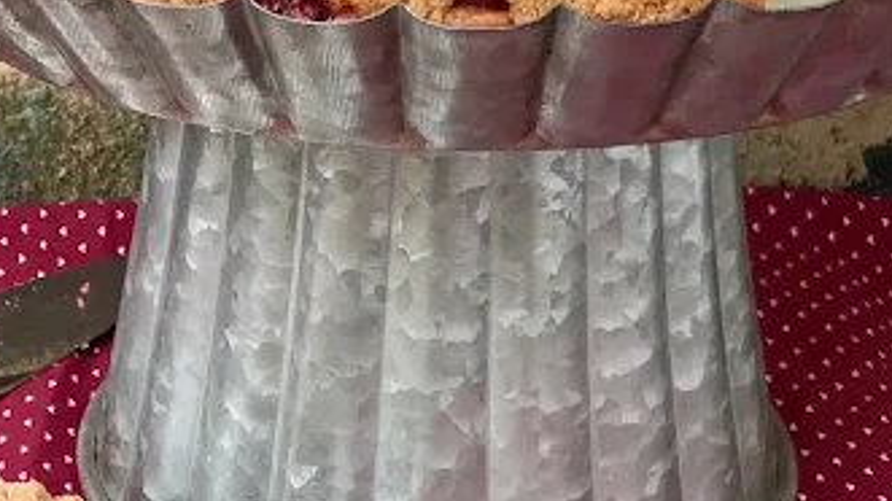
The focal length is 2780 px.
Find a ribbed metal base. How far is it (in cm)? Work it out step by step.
Location: (448, 381)
Opposite edges: (119, 327), (788, 445)
Size in pixels = √((788 - 119)² + (445 - 327)²) = 679 px
Actual size ≈ 17.1 cm
Distance from the camera = focal length · actual size / size in pixels = 2780 · 17.1 / 679 = 70.0 cm
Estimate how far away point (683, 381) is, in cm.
71.4
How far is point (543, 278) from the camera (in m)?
0.681
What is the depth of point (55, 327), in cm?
84.5
